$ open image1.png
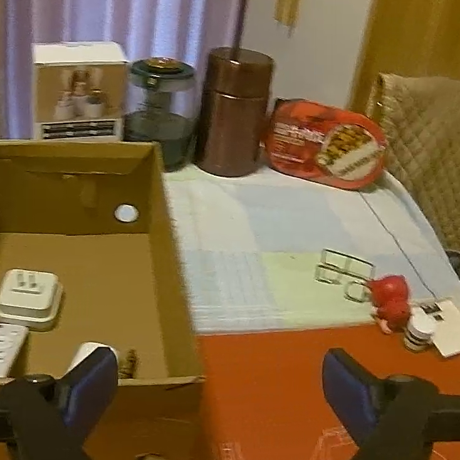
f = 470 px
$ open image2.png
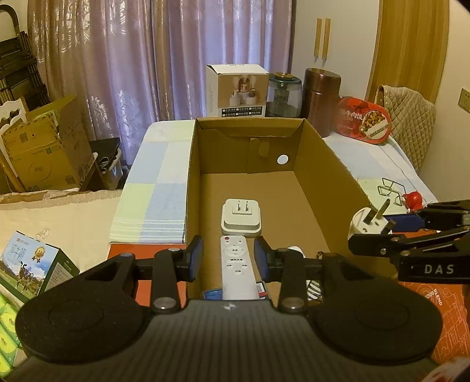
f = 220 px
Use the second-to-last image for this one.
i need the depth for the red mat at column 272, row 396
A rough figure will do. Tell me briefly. I'd estimate 42 centimeters.
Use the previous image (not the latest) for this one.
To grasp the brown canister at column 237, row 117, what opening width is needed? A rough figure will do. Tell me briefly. Roughly 11 centimeters.
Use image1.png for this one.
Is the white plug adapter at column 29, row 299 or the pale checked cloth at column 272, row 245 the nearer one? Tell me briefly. The white plug adapter.
